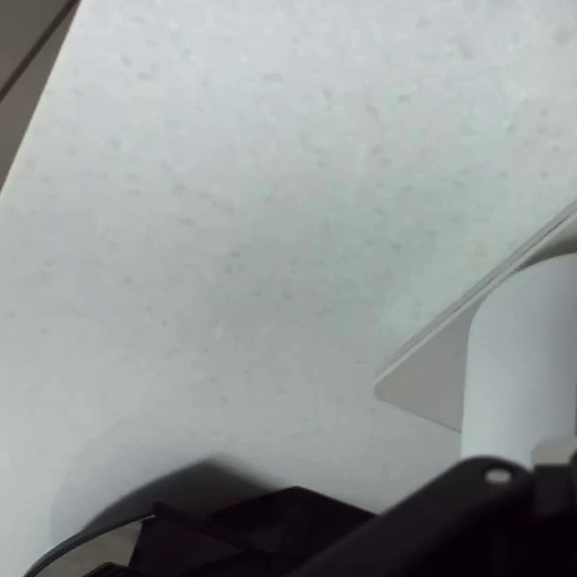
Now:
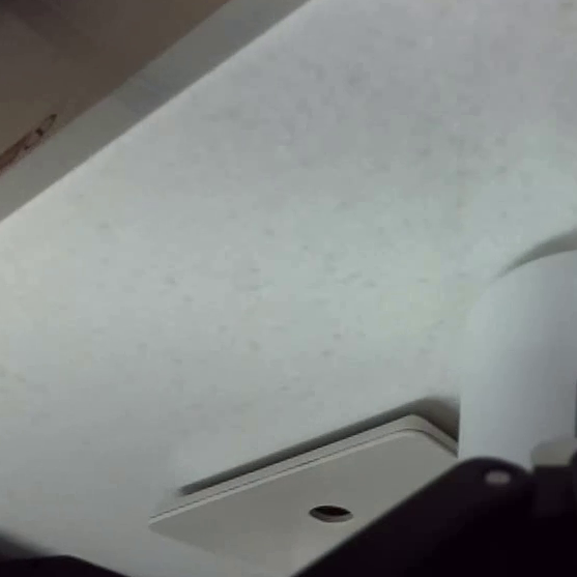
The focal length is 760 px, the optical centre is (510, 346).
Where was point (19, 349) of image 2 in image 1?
[191, 140]
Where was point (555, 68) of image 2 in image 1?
out of view
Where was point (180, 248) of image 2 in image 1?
out of view
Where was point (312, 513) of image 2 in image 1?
hidden
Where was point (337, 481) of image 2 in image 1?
out of view
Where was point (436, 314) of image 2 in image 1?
out of view
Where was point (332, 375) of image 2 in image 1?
[571, 86]
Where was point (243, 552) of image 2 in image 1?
hidden
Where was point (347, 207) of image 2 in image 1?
out of view
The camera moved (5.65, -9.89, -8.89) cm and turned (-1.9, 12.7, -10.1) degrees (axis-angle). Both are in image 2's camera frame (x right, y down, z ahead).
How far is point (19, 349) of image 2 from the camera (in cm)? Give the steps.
Same point in image 1: (191, 140)
Lens distortion: small
Without the rotation = (191, 140) rotated by (1.9, -12.7, 10.1) degrees = (16, 8)
Shift in y = 8 - 349 = -341 px
Pixels from centre = 8 - 346 = -338 px
Depth = (focal length · move down - pixels from centre · move ahead) / shift = (760 · (-9.89) - (-338) · (-8.89)) / (-341) = (-7516.4 - 3004.82) / (-341) = -10521.22 / (-341) = 30.9 cm
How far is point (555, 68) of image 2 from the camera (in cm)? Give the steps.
Same point in image 1: out of view, so can't triangulate
Depth ≈ 20.3 cm
